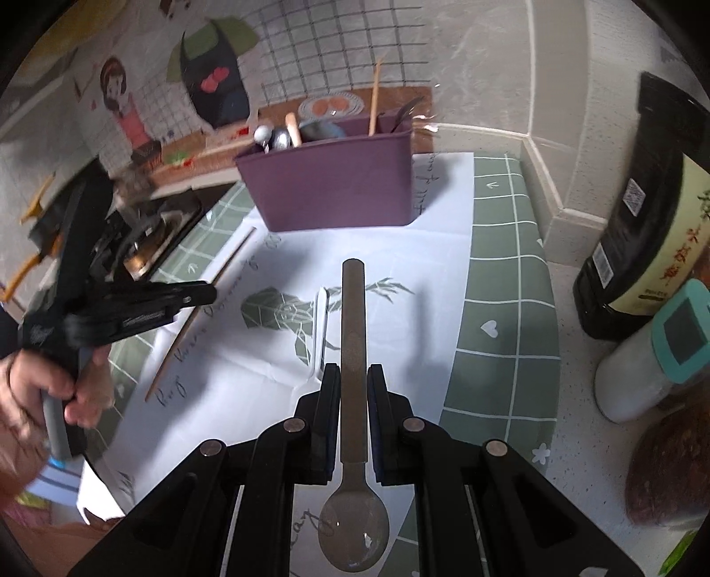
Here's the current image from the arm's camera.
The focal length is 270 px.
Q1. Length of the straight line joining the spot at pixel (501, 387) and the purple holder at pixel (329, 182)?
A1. Approximately 23.4 cm.

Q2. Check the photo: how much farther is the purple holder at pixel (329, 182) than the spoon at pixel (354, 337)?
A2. I'd say 12.3 cm.

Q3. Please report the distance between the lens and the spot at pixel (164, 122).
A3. The spot at pixel (164, 122) sits about 44.2 cm away.

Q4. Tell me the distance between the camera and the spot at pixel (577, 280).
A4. Roughly 18.8 cm.

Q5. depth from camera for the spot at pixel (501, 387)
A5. 16.4 cm from the camera.

